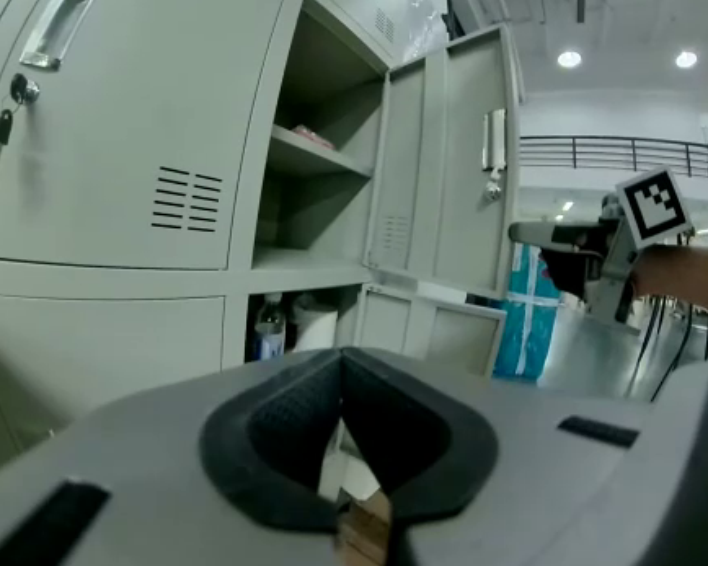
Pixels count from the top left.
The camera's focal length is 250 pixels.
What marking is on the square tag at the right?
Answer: A black and white blocky marker pattern
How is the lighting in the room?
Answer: The room is lit by bright ceiling lights, though the insides of the open lockers are shadowy.
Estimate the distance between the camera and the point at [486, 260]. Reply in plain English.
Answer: Looks like 334 mm.
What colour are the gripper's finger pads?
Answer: Black
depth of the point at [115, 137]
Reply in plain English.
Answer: It's roughly 132 mm from the lens.
